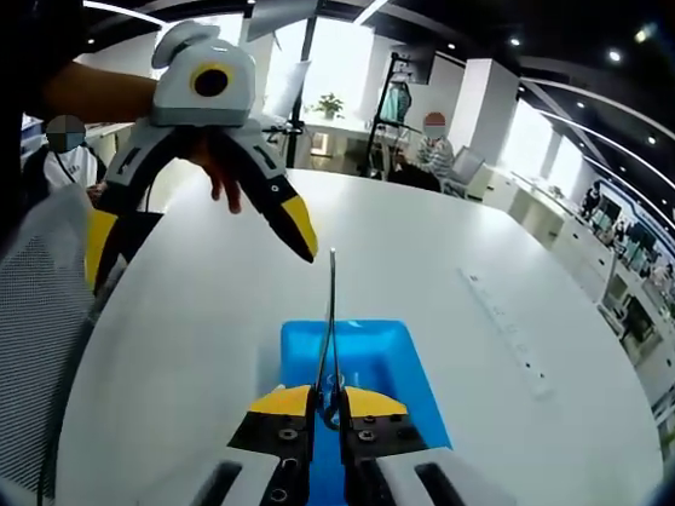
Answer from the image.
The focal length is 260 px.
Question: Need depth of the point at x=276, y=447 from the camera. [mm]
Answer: 56 mm

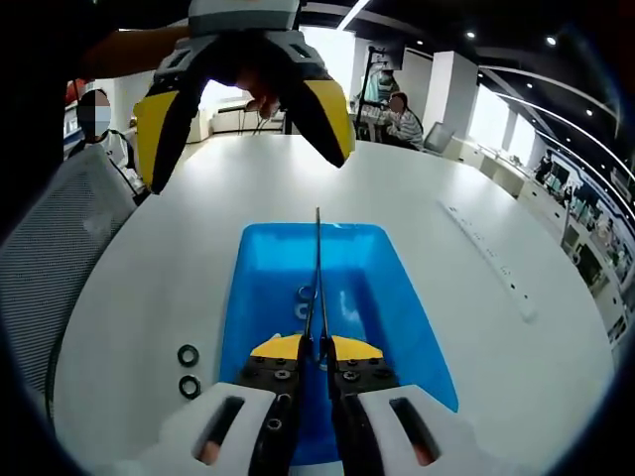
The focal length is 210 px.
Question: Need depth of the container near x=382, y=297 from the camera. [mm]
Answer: 166 mm

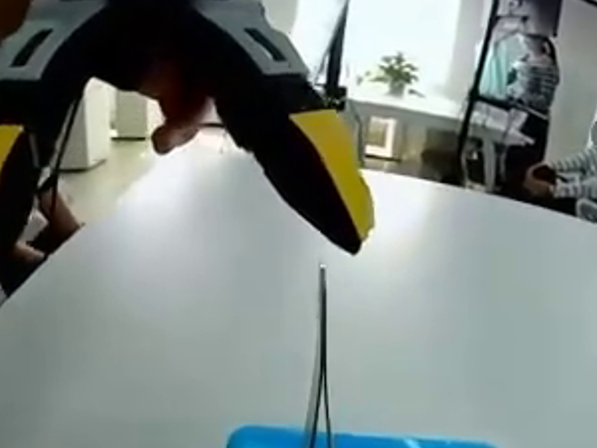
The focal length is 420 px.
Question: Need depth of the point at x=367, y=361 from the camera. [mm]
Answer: 280 mm

